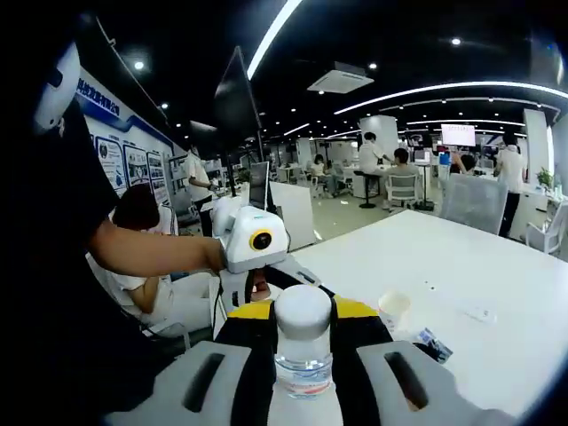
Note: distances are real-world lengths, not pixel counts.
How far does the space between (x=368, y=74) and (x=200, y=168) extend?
334.1cm

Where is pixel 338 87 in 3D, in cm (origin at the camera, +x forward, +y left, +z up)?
(307.3, -75.2, 259.8)

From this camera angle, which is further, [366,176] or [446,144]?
[366,176]

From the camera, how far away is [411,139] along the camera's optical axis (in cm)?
315.3

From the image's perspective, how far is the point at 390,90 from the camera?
338.7 cm

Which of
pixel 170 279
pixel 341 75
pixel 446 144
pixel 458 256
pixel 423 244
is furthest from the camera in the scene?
pixel 341 75

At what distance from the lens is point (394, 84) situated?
3111mm

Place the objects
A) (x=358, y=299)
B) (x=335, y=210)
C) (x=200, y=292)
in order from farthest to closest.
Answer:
(x=335, y=210) → (x=200, y=292) → (x=358, y=299)

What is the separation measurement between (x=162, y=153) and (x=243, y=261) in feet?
17.227

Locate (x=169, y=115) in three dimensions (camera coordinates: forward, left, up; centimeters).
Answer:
(320.6, 317.4, 243.6)

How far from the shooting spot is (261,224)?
0.612ft

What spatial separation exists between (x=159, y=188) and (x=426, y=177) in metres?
5.797

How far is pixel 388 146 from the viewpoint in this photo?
5100mm

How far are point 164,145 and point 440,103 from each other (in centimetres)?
777.6

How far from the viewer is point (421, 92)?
3.275 metres

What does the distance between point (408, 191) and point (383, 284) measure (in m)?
2.601

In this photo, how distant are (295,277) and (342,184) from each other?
16.158 ft

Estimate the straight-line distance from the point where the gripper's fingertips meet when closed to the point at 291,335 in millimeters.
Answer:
41

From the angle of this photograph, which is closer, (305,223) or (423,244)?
(423,244)

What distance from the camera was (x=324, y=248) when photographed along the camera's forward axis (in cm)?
81.9

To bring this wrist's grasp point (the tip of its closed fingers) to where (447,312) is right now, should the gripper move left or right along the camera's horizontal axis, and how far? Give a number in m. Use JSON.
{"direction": "right", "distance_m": 0.377}

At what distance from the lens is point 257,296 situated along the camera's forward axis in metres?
0.246

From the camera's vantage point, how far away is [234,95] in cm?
67.1

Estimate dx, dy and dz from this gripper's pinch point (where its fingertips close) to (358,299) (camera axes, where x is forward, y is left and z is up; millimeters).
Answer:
(358, -152, -181)

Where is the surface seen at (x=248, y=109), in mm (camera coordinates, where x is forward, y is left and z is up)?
(637, 205, 424)

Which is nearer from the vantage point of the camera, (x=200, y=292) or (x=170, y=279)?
(x=200, y=292)

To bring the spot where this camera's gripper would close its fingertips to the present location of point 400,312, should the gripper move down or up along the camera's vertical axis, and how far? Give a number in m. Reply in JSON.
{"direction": "down", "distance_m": 0.147}
